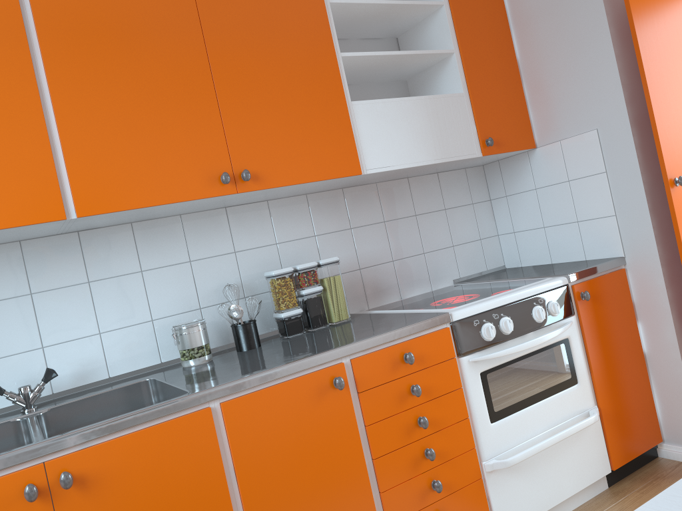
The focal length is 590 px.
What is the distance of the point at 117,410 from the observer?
6.34ft

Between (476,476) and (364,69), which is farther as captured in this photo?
(364,69)

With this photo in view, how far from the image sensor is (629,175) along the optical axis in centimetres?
240

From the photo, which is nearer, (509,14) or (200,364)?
(200,364)

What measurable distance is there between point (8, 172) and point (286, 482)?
1.18 meters

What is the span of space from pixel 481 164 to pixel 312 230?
103 cm

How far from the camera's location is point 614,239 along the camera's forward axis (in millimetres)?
2503

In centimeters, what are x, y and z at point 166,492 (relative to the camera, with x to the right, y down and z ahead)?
(-40, 62, 150)

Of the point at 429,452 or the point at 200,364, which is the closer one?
the point at 429,452

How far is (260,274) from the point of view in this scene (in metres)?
2.41

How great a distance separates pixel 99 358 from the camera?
2084 millimetres

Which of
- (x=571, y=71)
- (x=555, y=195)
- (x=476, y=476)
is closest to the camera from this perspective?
(x=476, y=476)

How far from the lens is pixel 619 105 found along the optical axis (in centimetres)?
238

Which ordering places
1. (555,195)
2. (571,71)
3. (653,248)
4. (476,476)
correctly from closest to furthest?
(476,476)
(653,248)
(571,71)
(555,195)

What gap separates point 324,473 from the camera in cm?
172

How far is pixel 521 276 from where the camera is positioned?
2.57 metres

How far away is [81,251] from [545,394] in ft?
5.78

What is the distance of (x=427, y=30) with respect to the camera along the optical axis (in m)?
2.69

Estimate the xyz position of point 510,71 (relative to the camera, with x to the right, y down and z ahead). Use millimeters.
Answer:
(862, -818, 2719)

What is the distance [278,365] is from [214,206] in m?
0.80

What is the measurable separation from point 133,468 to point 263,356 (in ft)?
1.84

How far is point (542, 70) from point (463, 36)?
0.40 metres

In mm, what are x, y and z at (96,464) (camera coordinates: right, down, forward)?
(-550, 523, 1429)
